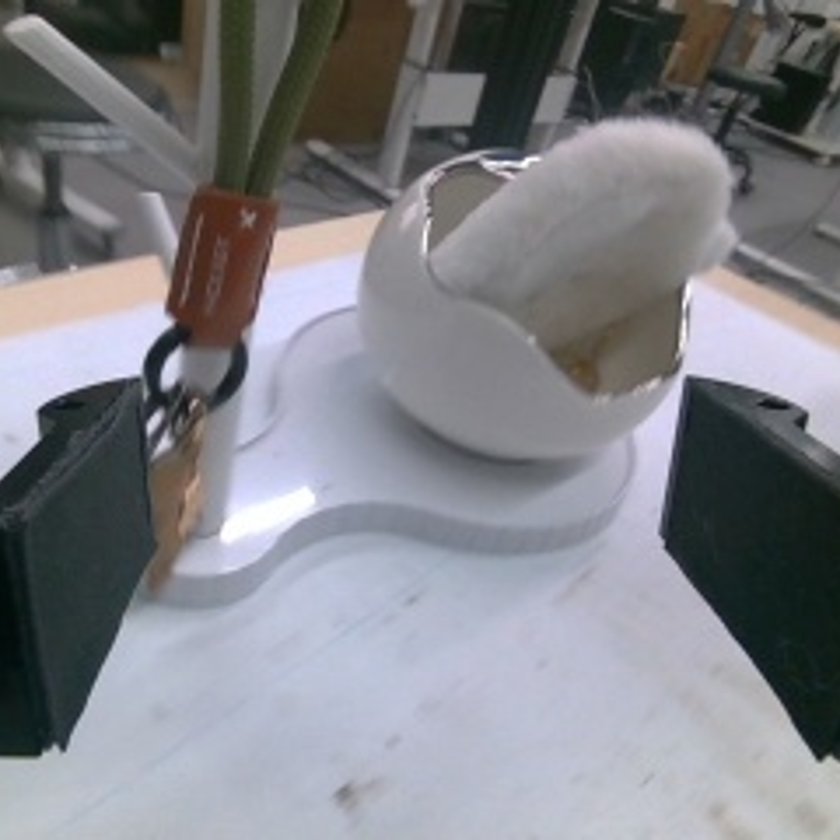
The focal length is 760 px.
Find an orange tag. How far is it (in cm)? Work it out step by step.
Location: (225, 264)
Endpoints: (204, 343), (236, 192)
Apparent size = sqrt((236 - 204)**2 + (343 - 192)**2) = 154 px
True size ~ 3.9 cm
Depth = focal length * true size / apparent size = 760 * 3.9 / 154 = 19.2 cm
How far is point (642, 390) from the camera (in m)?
0.28
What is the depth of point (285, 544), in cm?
26.7
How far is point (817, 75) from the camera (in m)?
3.57
